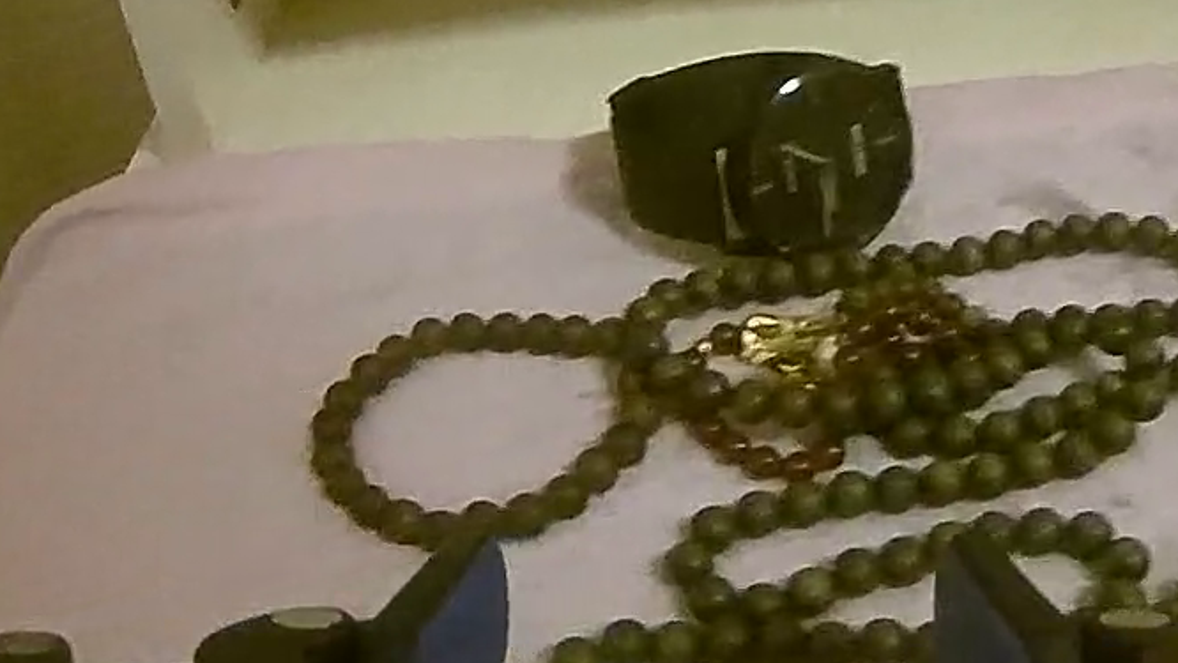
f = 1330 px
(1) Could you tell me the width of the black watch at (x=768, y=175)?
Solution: Best guess: 2.4 in.
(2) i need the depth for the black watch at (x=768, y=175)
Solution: The camera is 10.2 in from the black watch at (x=768, y=175).
